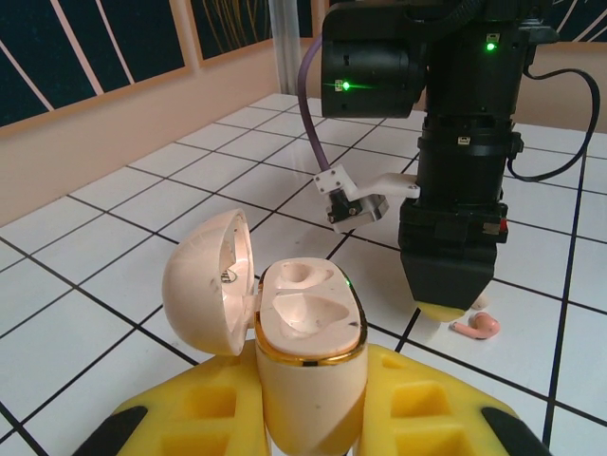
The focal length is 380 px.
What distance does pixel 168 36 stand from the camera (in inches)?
23.65

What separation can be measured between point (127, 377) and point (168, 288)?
0.255 m

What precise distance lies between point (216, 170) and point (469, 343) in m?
0.413

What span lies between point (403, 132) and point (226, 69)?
1.193ft

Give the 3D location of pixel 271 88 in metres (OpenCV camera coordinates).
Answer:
(-0.068, -0.319, 0.848)

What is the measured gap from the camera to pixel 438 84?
9.25 inches

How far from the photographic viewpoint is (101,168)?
22.24 inches

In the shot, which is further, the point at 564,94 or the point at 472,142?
the point at 564,94

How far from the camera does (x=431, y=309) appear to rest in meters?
0.275

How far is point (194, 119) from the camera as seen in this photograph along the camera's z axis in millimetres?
689

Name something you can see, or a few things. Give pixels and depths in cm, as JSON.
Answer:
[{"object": "cream charging case", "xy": [308, 318], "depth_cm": 7.9}]

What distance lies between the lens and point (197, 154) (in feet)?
1.996

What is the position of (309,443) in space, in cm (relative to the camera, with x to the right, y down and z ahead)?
(0.1, 4.0, 7.0)

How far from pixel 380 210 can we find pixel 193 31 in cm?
53.4

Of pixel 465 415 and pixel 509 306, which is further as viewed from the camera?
pixel 509 306

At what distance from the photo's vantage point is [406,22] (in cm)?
21.6

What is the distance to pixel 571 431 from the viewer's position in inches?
8.91

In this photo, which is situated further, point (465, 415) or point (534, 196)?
point (534, 196)
